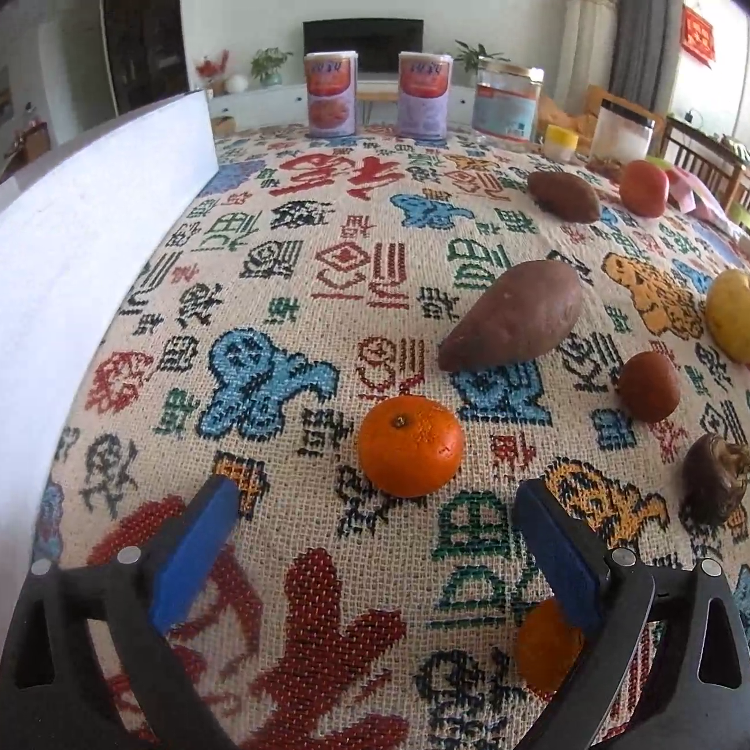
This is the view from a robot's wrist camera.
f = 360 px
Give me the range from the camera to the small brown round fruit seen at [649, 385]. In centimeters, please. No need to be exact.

12 centimeters

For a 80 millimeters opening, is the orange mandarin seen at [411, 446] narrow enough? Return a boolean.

true

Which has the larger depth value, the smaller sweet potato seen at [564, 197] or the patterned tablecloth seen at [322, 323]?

the smaller sweet potato

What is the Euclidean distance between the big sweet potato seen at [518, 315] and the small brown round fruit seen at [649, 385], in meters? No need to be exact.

0.07 meters

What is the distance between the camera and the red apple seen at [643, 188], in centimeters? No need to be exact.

25 centimeters

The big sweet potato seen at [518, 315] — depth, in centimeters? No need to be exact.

13 centimeters

